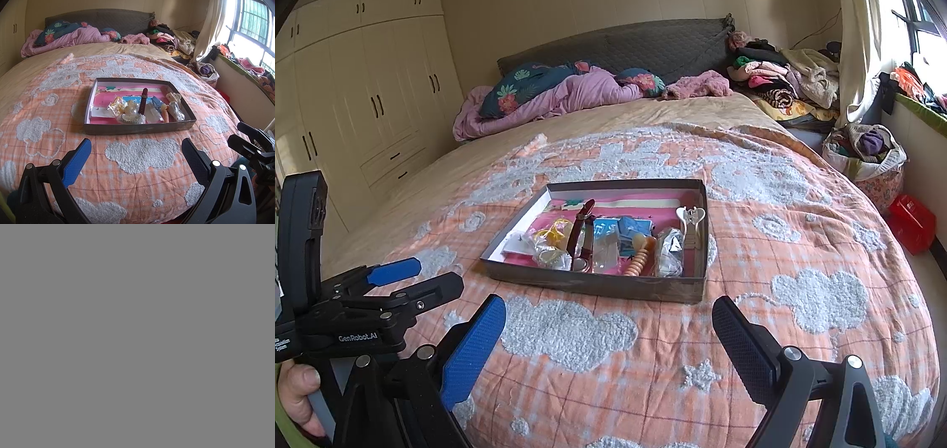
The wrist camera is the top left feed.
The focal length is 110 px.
- What is the depth value of the shallow dark cardboard tray located at (136,128) in millimeters? No need to be exact. Leave out the unit.
= 256
- What's the camera's distance to the quilt located at (141,156) in millimeters? No need to be exact. Leave out the unit.
= 235
- Between the purple blanket located at (72,37) and the maroon watch located at (142,102), what's the distance in millimeters? No need to be exact. Leave out the unit.
= 1435
- Compute the depth of the white card located at (101,113) in camera coordinates. In millimeters, please. No need to be exact. Leave out the unit.
= 289
- Which is the far one, the maroon watch located at (142,102) or the purple blanket located at (72,37)?
= purple blanket
- how far away is the surface at (151,163) from the camera in this shot
In millimeters, please. No need to be exact. Leave out the unit.
= 227
- Estimate how far from the lens the surface at (140,13) is. In millimeters, please. No need to be exact. Leave out the unit.
= 1445
- distance camera the surface at (100,186)
In millimeters, please. No need to be exact. Leave out the unit.
= 172
